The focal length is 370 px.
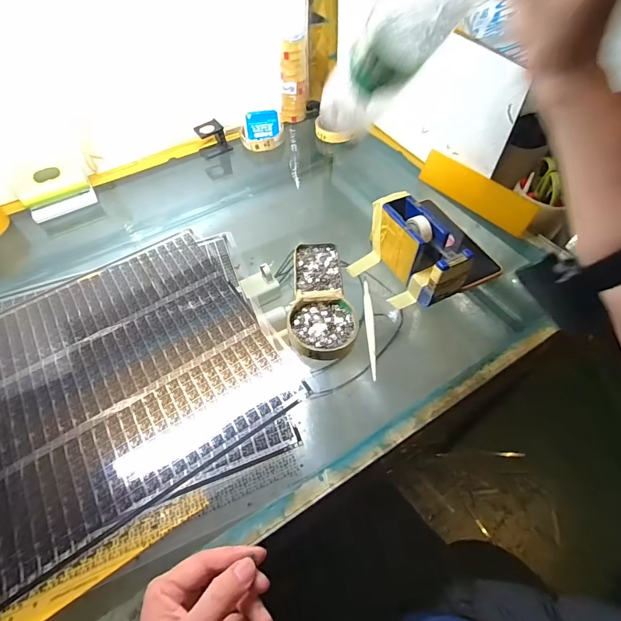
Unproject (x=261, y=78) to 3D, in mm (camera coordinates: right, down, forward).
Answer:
(-102, -470, 716)

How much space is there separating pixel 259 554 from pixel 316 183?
0.861m

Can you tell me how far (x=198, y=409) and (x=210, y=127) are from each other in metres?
0.507

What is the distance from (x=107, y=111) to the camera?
0.634m

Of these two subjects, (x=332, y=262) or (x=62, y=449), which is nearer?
(x=62, y=449)

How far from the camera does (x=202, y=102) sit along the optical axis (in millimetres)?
712

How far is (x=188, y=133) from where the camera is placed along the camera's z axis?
28.04 inches

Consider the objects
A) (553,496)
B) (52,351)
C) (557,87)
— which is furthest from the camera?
(553,496)

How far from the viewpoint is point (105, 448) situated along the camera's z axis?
380 mm

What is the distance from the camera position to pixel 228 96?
0.721m

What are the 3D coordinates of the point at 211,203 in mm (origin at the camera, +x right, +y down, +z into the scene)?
(-227, -243, 817)

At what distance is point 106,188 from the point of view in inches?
26.80

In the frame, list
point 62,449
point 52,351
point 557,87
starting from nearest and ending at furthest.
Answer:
point 557,87 → point 62,449 → point 52,351

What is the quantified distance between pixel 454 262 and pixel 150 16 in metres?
0.689

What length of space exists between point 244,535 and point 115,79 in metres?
0.747

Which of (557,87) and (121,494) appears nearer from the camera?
(557,87)

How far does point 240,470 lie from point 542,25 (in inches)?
16.29

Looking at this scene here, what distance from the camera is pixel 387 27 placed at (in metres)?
0.269

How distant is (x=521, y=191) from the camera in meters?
0.558

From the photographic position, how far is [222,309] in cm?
47.5

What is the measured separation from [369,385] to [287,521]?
409 mm

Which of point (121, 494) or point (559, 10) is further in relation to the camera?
point (121, 494)

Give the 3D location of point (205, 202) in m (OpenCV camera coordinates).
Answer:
(-0.237, -0.243, 0.807)
